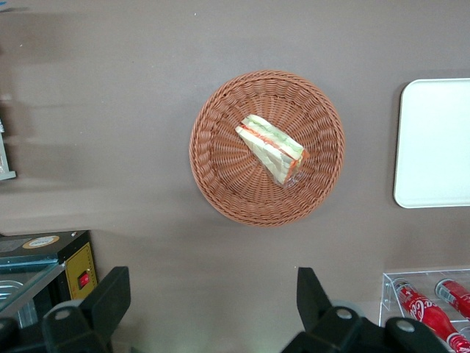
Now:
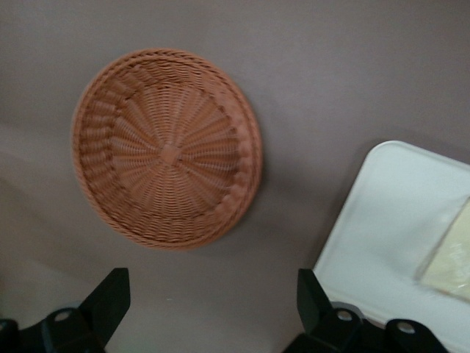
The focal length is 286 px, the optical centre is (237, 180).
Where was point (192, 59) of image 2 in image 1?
[271, 74]
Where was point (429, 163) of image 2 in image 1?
[441, 87]
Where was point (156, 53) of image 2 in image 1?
[242, 79]
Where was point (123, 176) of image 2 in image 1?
[231, 185]
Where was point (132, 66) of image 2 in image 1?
[225, 95]
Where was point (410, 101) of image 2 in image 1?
[414, 51]
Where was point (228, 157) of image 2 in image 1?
[308, 136]
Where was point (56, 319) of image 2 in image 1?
on the gripper
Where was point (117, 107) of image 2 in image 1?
[211, 133]
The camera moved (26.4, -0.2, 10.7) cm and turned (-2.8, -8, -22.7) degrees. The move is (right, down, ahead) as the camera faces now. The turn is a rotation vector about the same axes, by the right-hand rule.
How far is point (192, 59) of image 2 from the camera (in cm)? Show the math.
In image 1: (271, 74)
Lens distortion: small
Without the rotation = (271, 74) rotated by (2.8, 8, 22.7) degrees = (356, 85)
Shift in x = 356 - 192 = 164 px
Pixels from centre = 356 - 237 = 119 px
Depth = (focal length × move right - pixels from centre × move ahead) / shift = (286 × 26.4 - 119 × 10.7) / 164 = (7550.4 - 1273.3) / 164 = 6277.1 / 164 = 38.3 cm
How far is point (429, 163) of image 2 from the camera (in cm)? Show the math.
In image 1: (441, 87)
Lens distortion: small
Without the rotation = (441, 87) rotated by (2.8, 8, 22.7) degrees = (538, 166)
Shift in x = 538 - 429 = 109 px
Pixels from centre = 538 - 237 = 301 px
Depth = (focal length × move right - pixels from centre × move ahead) / shift = (286 × 26.4 - 301 × 10.7) / 109 = (7550.4 - 3220.7) / 109 = 4329.7 / 109 = 39.7 cm
